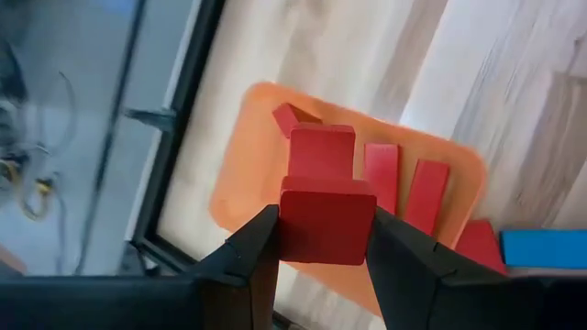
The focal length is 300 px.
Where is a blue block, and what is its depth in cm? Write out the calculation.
Position in the image: (541, 247)
Opposite edges: (543, 229), (543, 267)
Span in pixels = 267 − 229 = 38 px
Physical span ≈ 2.6 cm
Distance from the camera = focal length × physical span / span in pixels = 300 × 2.6 / 38 = 20.5 cm
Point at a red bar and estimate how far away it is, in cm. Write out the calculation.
Position in the image: (382, 154)
Opposite edges: (364, 177), (397, 179)
Span in pixels = √((397 − 364)² + (179 − 177)²) = 33 px
Physical span ≈ 2.7 cm
Distance from the camera = focal length × physical span / span in pixels = 300 × 2.7 / 33 = 24.5 cm
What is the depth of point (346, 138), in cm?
11.2
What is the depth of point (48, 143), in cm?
203.6
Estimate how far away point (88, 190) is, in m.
1.869
